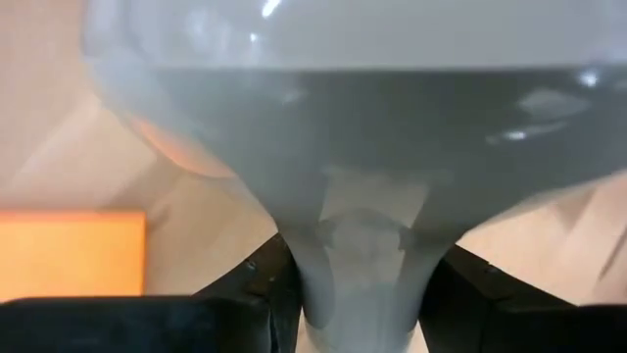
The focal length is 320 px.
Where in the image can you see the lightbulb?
[362, 147]

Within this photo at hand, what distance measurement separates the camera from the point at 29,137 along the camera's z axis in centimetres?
12.6

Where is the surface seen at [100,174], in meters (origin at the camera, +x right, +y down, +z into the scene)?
(-0.092, -0.002, 0.134)

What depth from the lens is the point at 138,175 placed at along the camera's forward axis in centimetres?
13.9

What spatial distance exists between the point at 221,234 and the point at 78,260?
0.056 m

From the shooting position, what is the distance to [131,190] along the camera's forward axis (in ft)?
0.452

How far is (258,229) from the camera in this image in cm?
15.5

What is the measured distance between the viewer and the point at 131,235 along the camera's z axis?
0.435 feet

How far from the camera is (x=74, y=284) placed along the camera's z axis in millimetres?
125

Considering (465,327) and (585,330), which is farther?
(465,327)

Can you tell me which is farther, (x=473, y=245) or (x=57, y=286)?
(x=473, y=245)

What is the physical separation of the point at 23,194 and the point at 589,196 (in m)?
0.341

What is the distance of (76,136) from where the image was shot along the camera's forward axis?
132 mm

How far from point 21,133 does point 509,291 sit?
0.172 metres

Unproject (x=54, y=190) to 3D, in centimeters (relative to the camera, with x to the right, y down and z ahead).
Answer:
(-10.7, 0.4, 12.8)

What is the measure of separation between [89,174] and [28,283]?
1.82 inches

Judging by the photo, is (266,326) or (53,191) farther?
(53,191)

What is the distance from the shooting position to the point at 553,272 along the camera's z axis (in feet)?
0.726
